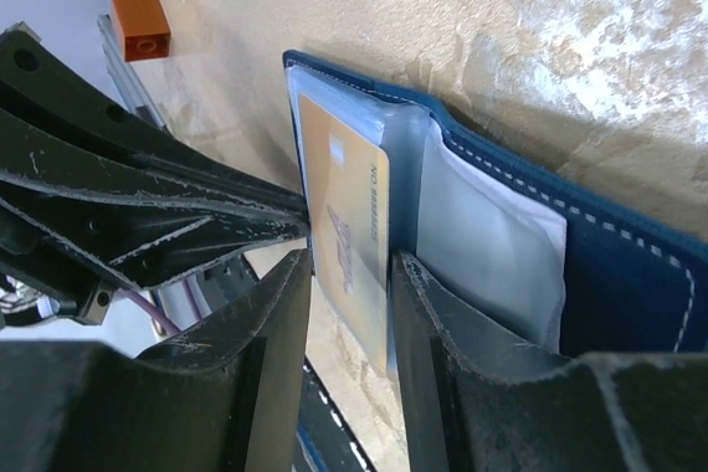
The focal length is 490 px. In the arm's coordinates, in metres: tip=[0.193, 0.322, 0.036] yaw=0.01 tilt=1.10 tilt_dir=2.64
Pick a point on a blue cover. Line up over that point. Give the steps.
Blue cover: at (649, 287)
Going straight down, the gripper lands at: (361, 255)
Offset right in the image: about 0.077 m
Offset up in the image: about 0.030 m (measured parallel to the ground, though from here the point appears below the landing spot)
Image right, in the arm's axes = (cos(yaw), sin(yaw)) = (cos(0.01), sin(0.01)) = (1.000, 0.010)
Image up, in the arm's axes = (-sin(yaw), cos(yaw)) = (-0.010, 1.000)
Move = offset right * image right + offset up * image up = 0.077 * (1.000, 0.010) + 0.030 * (-0.010, 1.000) = (0.077, 0.031) m
New position = tip + move = (0.193, 0.322) + (0.077, 0.031) = (0.270, 0.353) m
Distance to move = sqrt(0.077^2 + 0.031^2) = 0.083 m
Lined up before the move (within 0.02 m)? 0.083 >= 0.02, so no
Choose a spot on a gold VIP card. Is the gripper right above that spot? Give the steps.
Gold VIP card: at (345, 165)
Going straight down, the gripper lands at: (361, 255)
Offset right in the image: about -0.006 m
Offset up in the image: about 0.028 m
Image right, in the arm's axes = (cos(yaw), sin(yaw)) = (cos(0.01), sin(0.01)) = (1.000, 0.010)
Image up, in the arm's axes = (-sin(yaw), cos(yaw)) = (-0.010, 1.000)
Move = offset right * image right + offset up * image up = -0.006 * (1.000, 0.010) + 0.028 * (-0.010, 1.000) = (-0.006, 0.028) m
New position = tip + move = (0.193, 0.322) + (-0.006, 0.028) = (0.187, 0.350) m
Distance to move = sqrt((-0.006)^2 + 0.028^2) = 0.029 m
Lined up (within 0.02 m)? 0.029 >= 0.02, so no
